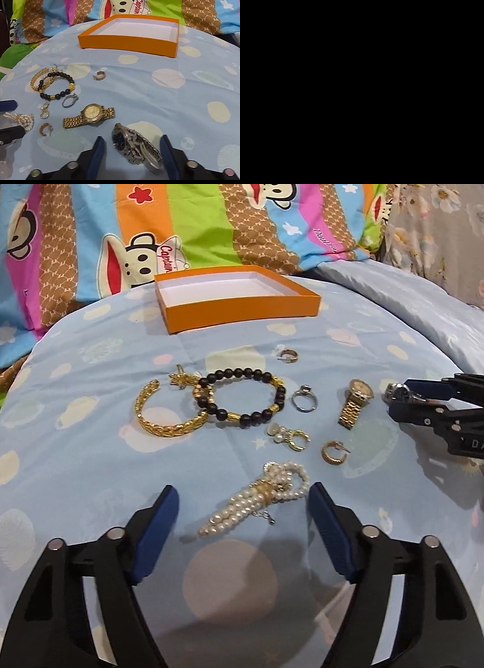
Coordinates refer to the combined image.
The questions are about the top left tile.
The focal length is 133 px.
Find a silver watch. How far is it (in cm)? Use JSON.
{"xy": [133, 147], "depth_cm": 10.9}
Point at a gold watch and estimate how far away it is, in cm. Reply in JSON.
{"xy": [91, 116], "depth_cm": 13.5}
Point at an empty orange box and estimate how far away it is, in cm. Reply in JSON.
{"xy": [127, 44], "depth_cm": 22.8}
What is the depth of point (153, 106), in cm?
15.3
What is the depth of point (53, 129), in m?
0.138
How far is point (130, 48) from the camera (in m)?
0.233
